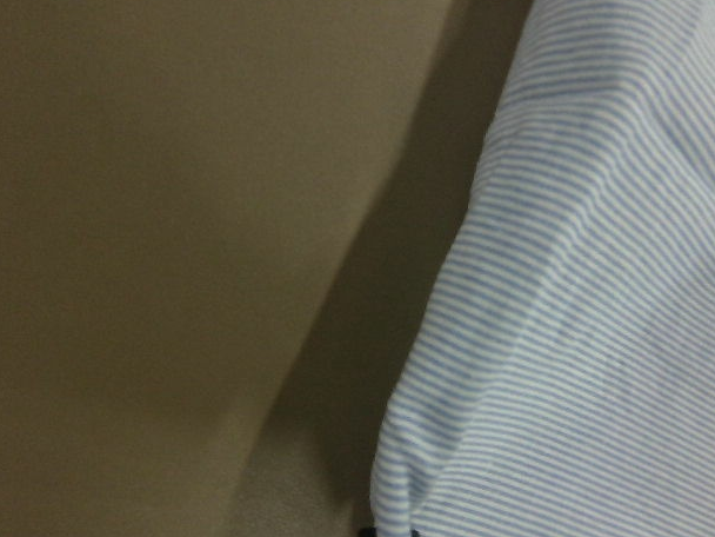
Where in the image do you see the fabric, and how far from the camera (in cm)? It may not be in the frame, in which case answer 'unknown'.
(586, 337), 19 centimeters
